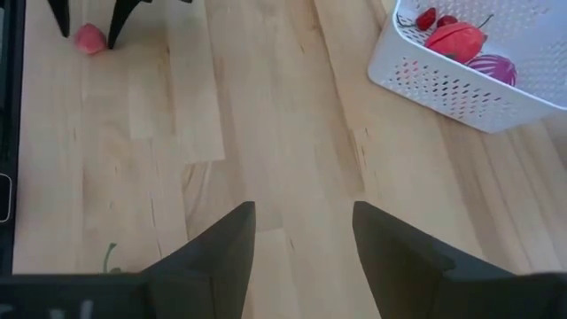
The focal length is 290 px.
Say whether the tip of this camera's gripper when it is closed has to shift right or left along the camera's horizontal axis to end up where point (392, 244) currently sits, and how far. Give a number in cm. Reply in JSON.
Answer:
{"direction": "right", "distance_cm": 1.9}

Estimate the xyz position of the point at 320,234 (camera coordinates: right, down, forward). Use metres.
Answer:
(0.039, 0.072, 0.285)

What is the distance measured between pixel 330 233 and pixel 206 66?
226mm

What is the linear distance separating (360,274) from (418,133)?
0.172m

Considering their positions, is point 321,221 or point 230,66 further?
point 230,66

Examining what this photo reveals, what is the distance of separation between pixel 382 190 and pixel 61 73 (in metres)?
0.363

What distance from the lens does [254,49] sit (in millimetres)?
337

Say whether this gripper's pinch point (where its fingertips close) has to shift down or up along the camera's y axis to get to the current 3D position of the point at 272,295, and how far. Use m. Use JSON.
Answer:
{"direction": "down", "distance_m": 0.105}

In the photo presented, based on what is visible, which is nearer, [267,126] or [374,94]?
[267,126]

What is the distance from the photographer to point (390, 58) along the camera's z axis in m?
0.289

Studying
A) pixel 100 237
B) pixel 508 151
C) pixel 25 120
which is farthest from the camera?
pixel 508 151

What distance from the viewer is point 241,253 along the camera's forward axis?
0.081 m

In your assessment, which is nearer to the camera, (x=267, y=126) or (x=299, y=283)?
(x=299, y=283)

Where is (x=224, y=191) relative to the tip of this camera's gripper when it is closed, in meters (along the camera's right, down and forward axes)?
(-0.067, 0.011, 0.177)

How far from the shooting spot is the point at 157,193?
27.8 cm

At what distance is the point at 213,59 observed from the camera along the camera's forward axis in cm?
32.7

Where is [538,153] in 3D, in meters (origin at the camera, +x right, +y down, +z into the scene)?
(0.309, -0.010, 0.341)

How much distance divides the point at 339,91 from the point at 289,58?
72mm

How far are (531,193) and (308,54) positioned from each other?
0.303 meters

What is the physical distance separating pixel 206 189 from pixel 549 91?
0.367 metres

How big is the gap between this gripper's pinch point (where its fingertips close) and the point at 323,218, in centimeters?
18.8

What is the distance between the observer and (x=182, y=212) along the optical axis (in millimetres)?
276

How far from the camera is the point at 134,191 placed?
10.89 inches

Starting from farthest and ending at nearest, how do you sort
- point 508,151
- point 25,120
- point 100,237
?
point 508,151, point 25,120, point 100,237

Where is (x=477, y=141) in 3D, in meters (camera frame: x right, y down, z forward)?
(0.233, -0.024, 0.336)

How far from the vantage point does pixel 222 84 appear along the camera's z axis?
319mm

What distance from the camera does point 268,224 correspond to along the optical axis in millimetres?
282
